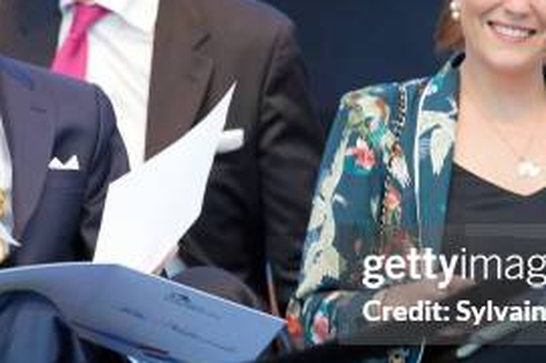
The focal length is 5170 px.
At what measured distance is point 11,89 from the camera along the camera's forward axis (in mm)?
8683

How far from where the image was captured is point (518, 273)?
775 cm

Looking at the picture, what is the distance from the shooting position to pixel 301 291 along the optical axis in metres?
8.49

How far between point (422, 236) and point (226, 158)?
1.84m

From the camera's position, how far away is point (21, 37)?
35.0ft

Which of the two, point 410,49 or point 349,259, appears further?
point 410,49

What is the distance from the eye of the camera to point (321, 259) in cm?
841

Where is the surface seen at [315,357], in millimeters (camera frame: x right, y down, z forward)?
(52, 218, 6389)

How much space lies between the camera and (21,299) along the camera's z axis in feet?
25.5

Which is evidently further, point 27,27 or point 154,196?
point 27,27

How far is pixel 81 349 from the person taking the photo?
26.0 feet

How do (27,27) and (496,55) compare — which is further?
(27,27)

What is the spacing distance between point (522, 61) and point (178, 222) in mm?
961

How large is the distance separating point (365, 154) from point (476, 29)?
345 mm

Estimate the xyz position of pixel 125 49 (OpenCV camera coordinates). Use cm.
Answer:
(-30, -27, 1061)

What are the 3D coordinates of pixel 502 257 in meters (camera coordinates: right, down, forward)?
(0.37, 0.12, 8.27)

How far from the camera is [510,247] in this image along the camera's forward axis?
8387 millimetres

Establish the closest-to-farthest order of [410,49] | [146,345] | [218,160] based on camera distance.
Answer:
1. [146,345]
2. [218,160]
3. [410,49]

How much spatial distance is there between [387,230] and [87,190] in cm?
53

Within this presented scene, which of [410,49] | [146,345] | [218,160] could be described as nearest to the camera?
[146,345]

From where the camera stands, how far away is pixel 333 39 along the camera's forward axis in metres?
13.0

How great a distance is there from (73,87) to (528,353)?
1134 millimetres

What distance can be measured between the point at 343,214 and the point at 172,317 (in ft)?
2.85
